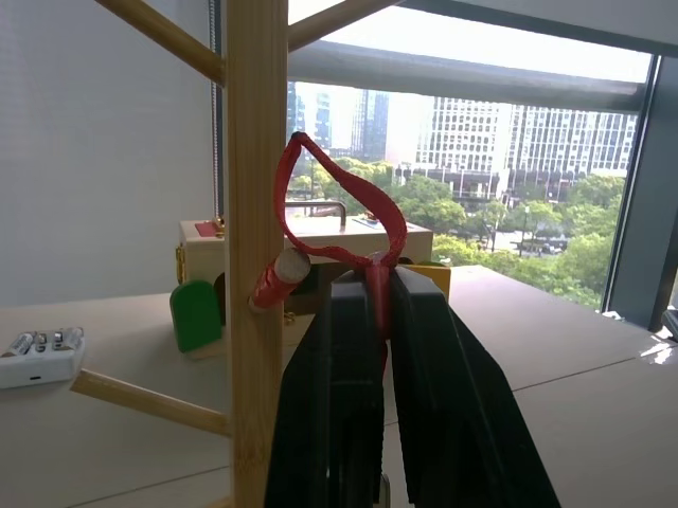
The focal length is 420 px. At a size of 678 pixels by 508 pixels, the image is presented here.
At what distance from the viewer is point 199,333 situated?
0.429 m

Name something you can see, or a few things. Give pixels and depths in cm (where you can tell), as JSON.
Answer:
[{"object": "short peg", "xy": [280, 279], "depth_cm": 12.8}, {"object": "red keychain", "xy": [341, 201]}]

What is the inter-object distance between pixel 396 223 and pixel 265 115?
0.065m

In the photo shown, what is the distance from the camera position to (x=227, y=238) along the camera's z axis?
0.153 metres

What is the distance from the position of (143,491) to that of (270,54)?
0.929ft

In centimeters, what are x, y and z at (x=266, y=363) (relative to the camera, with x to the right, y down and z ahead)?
(-2.9, 4.3, 16.8)

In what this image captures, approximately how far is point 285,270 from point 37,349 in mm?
411

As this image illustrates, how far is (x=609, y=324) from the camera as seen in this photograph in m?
0.591

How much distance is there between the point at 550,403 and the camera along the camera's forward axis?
1.307ft

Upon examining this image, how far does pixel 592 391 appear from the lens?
1.384 ft

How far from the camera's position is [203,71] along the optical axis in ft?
0.452

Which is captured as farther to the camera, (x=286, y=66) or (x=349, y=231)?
(x=349, y=231)

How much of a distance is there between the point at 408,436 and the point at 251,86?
0.397ft

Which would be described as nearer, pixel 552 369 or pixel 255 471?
pixel 255 471

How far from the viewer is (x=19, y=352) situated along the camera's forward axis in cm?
40.5

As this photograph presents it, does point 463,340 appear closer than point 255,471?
Yes

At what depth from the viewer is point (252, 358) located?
165 mm

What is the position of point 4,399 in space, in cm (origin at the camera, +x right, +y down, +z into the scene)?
(-30.1, 13.0, 37.2)
